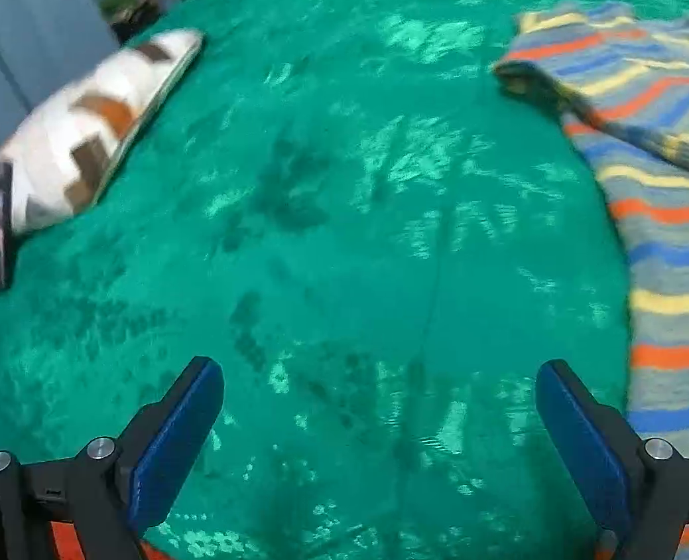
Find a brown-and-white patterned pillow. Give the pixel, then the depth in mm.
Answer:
[71, 148], 344 mm

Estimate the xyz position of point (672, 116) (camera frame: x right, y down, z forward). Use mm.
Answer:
(220, -107, 193)

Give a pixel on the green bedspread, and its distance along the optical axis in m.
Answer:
(356, 234), 0.223 m

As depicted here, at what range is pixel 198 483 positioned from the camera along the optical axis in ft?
0.55

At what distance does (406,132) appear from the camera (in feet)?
0.86

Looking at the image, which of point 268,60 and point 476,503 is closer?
point 476,503

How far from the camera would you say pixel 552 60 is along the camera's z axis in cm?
24.2

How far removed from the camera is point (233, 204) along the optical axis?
0.28m

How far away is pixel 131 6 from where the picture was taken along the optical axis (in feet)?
4.62

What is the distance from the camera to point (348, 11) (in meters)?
0.45

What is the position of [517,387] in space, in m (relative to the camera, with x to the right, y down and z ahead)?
(0.070, 0.046, 0.155)

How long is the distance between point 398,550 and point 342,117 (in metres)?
0.28

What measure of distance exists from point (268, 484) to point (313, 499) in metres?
0.02

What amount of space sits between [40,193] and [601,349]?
46.5cm

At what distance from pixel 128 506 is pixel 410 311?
0.15 metres

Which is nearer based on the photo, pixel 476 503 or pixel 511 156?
pixel 476 503

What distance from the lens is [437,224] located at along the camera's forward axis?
210 mm

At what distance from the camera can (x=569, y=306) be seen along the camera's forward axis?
16.4 cm

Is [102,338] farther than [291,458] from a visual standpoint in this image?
Yes
